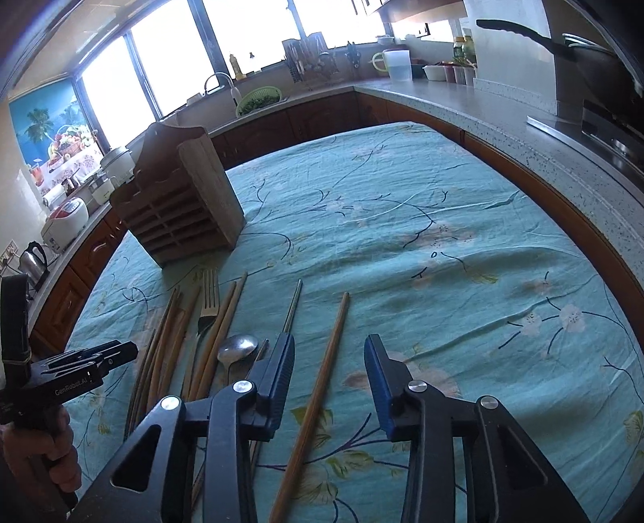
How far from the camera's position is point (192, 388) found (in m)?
0.154

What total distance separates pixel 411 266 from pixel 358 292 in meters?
0.046

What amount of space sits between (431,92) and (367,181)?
465 mm

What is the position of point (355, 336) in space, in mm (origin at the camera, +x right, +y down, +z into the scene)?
(18, 40, 157)

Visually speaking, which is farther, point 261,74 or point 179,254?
point 261,74

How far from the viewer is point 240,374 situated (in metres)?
0.156

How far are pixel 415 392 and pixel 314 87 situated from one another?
163.4 cm

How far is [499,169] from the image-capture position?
25.8 cm

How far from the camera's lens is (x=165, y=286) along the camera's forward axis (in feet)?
0.843

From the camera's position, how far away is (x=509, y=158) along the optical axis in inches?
8.88

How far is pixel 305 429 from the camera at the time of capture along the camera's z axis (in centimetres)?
12.2

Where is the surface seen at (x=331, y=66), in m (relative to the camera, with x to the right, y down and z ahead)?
(0.024, -1.234, 1.078)

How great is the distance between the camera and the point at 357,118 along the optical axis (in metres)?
1.033

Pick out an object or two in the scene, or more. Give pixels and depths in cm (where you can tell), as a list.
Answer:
- kitchen counter (503, 133): 21.5 cm
- spoon (238, 348): 16.6 cm
- single wooden chopstick (322, 386): 13.9 cm
- table (443, 225): 20.2 cm
- rice cooker (67, 223)

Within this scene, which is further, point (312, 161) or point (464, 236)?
point (312, 161)

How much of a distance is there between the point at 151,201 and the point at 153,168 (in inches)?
1.47

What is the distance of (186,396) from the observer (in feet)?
0.499

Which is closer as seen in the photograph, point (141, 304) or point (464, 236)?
point (464, 236)
